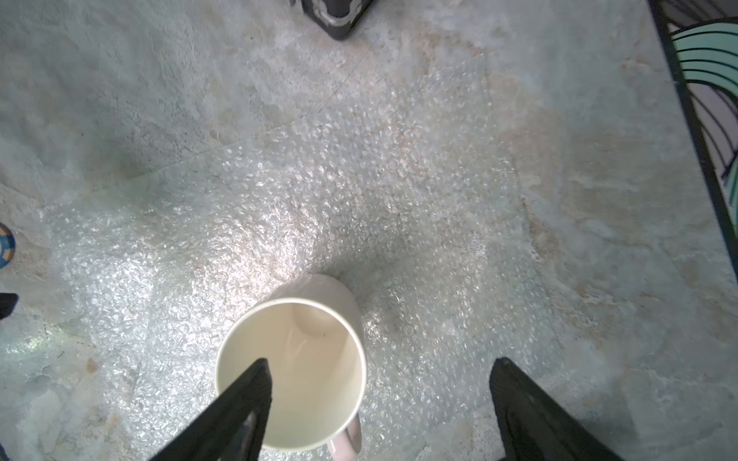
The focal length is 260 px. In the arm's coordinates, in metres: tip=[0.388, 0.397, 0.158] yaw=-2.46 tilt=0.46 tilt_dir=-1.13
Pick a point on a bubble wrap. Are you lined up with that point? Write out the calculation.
Bubble wrap: pixel (373, 194)
Spot straight below the gripper: (358, 281)
Error right in the picture ≈ 0.013 m
Error up in the picture ≈ 0.076 m
Picture right, in the arm's axes = (cos(yaw), sin(yaw)) = (cos(-2.46), sin(-2.46)) = (-0.777, -0.630)
Picture up, in the arm's axes = (-sin(yaw), cos(yaw)) = (0.630, -0.777)
Move = error right × picture right + error up × picture up = 0.013 × (-0.777, -0.630) + 0.076 × (0.630, -0.777) = (0.038, -0.067) m
Target = tip + move = (0.388, 0.397) + (0.038, -0.067) = (0.426, 0.330) m
Distance to move = √(0.038² + (-0.067)²) = 0.077 m
Lined up (within 0.02 m)? 0.077 ≥ 0.02, so no
